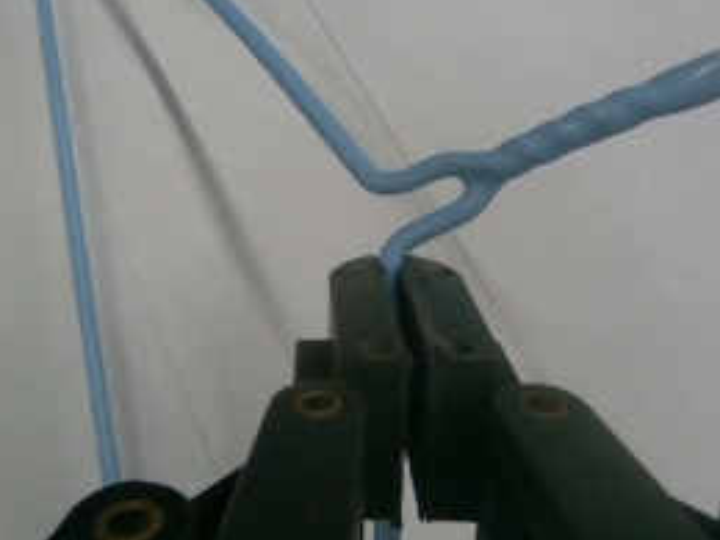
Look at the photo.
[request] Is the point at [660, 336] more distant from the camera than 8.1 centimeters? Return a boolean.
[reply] True
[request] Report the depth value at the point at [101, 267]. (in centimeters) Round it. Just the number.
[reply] 17
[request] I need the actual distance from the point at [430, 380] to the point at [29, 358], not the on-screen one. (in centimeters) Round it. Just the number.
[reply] 14
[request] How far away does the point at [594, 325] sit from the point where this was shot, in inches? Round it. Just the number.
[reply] 7
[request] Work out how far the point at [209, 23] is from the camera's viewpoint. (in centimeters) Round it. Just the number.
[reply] 21
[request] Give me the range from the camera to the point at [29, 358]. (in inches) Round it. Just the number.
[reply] 6
